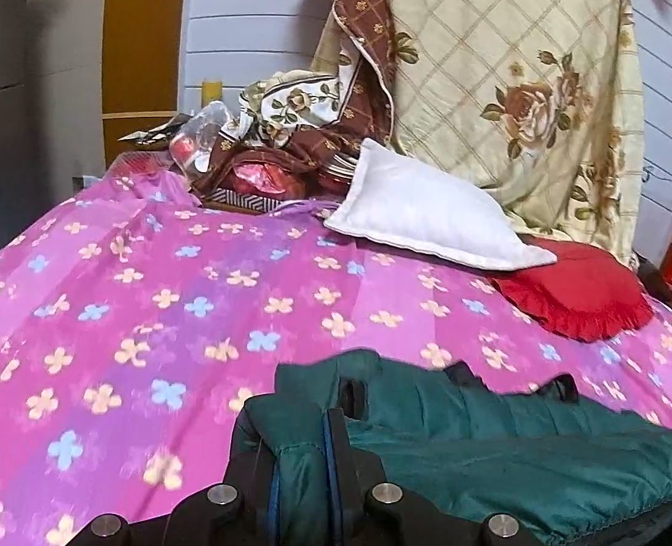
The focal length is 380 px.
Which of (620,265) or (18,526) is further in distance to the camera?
(620,265)

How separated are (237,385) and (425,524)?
327 mm

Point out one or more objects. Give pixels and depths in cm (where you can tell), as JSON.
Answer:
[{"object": "pink flower-print bedspread", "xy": [133, 341], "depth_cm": 38.8}, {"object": "cream rose-print quilt", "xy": [508, 71], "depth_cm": 78.2}, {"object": "dark green quilted puffer jacket", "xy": [521, 452]}]

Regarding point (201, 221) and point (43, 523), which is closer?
point (43, 523)

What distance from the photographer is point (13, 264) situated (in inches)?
18.09

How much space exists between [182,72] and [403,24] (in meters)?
0.703

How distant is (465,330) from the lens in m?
0.509

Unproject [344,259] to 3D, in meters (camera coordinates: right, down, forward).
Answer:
(0.014, -0.023, 0.627)

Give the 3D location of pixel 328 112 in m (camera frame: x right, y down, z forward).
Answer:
(-0.012, -0.400, 0.881)

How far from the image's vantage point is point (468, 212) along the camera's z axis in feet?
2.314

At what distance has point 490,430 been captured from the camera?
0.867ft

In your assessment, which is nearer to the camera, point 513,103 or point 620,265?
point 620,265

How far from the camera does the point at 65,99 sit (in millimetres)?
1130

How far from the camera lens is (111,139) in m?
1.135

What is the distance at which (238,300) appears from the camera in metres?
0.487

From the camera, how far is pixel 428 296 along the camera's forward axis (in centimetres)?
56.5

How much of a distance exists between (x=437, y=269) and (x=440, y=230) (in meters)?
0.074

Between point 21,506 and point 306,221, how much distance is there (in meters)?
0.653
